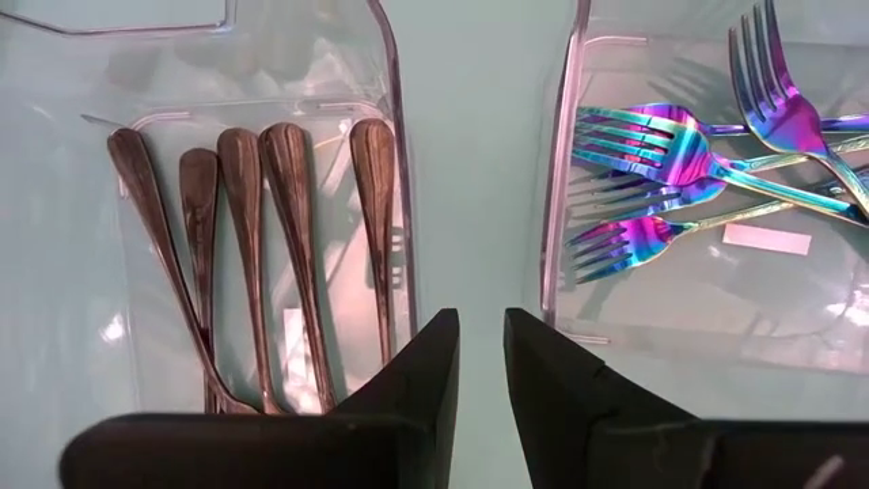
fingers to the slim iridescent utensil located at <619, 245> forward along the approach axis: 93 millimeters
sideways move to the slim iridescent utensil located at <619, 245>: 72 millimeters to the right
